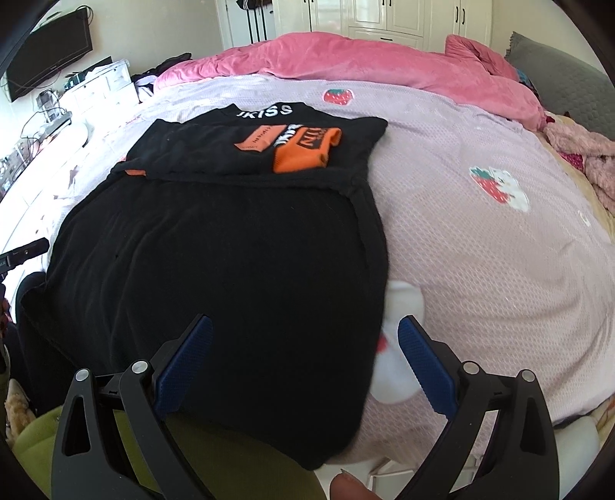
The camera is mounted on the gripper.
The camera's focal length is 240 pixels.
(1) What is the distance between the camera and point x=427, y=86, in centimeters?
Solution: ~39.0 cm
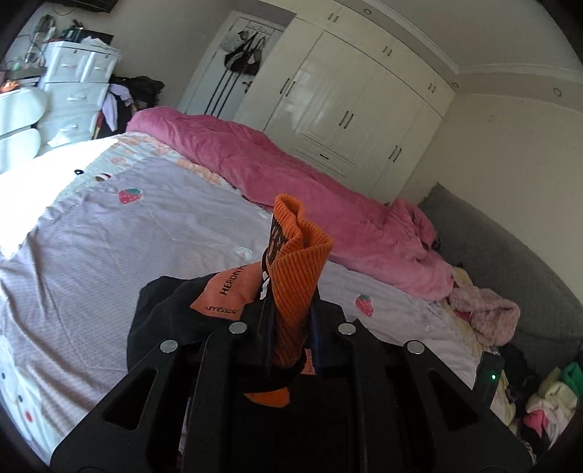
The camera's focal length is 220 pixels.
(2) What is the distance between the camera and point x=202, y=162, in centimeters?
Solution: ~70.0 cm
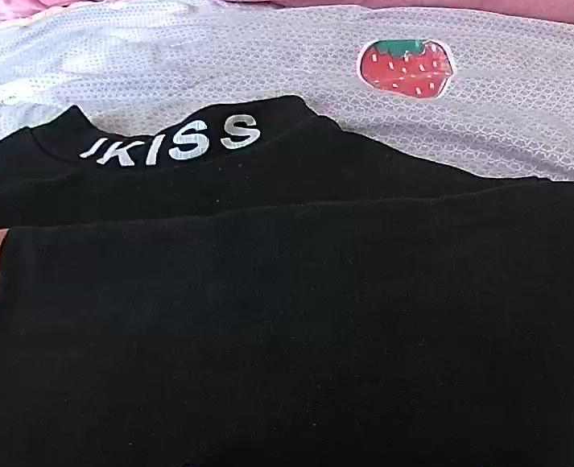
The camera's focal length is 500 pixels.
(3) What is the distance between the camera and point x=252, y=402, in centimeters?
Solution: ~12.1 cm
